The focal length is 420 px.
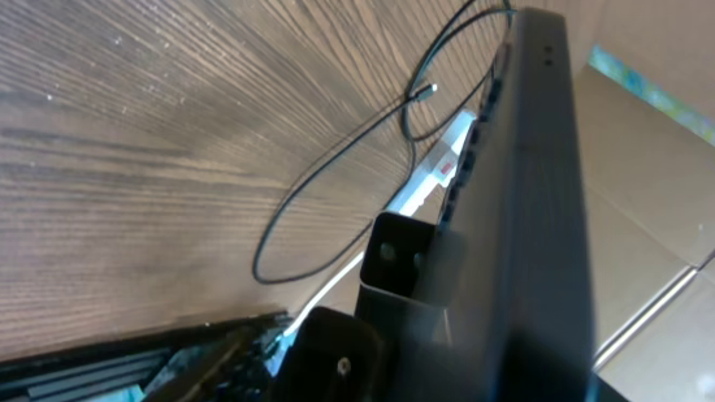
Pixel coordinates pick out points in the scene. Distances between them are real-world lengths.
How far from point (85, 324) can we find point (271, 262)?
0.203m

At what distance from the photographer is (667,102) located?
839 mm

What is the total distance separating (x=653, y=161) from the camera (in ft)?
2.861

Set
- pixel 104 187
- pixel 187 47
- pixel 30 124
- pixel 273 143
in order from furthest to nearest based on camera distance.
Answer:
pixel 273 143, pixel 104 187, pixel 187 47, pixel 30 124

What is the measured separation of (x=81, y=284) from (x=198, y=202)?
99mm

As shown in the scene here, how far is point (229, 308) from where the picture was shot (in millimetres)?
521

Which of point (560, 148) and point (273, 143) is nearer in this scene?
point (560, 148)

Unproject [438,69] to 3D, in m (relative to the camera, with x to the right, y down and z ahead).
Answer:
(0.091, -0.146, 0.465)

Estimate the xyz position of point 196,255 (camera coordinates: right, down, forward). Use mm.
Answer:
(-146, 50, 392)

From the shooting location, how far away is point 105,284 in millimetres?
332

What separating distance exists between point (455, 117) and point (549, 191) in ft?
1.827

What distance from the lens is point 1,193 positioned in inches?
8.88

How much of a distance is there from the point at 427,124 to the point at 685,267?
26.67 inches

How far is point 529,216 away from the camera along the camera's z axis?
64 mm

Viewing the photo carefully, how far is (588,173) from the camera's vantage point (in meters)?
0.916

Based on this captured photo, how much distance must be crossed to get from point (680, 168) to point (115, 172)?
3.331 ft

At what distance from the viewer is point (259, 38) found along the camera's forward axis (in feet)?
0.884

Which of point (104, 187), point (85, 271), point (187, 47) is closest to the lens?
point (187, 47)

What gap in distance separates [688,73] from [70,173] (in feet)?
3.026

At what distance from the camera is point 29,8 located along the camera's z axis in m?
0.179

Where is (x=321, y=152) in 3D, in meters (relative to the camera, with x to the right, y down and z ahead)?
(-0.035, -0.047, 0.420)

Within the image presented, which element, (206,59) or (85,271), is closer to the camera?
(206,59)
